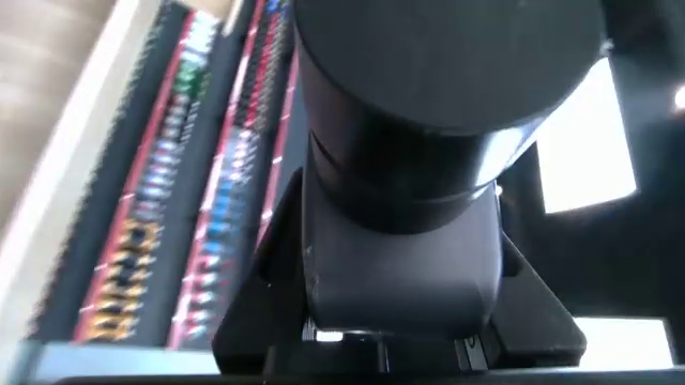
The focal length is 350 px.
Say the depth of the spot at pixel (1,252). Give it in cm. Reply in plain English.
In camera coordinates, the spot at pixel (1,252) has a depth of 39.6 centimeters.
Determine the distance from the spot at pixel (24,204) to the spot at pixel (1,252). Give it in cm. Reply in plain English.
As the crow flies, the spot at pixel (24,204) to the spot at pixel (1,252) is 5.8 centimeters.
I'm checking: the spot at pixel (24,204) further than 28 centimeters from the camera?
yes
